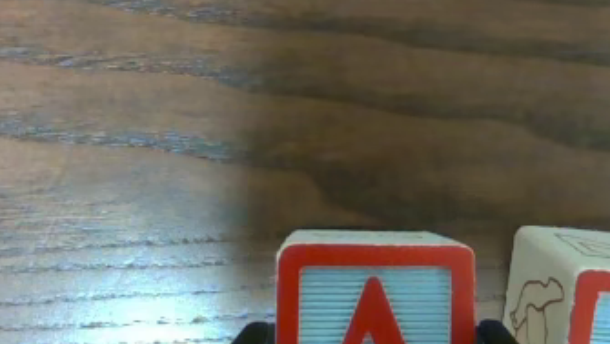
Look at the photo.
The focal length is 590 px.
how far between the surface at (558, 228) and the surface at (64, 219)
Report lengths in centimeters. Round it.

10 centimeters

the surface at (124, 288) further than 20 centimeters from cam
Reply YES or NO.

NO

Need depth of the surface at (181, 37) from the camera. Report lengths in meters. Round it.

0.12 meters

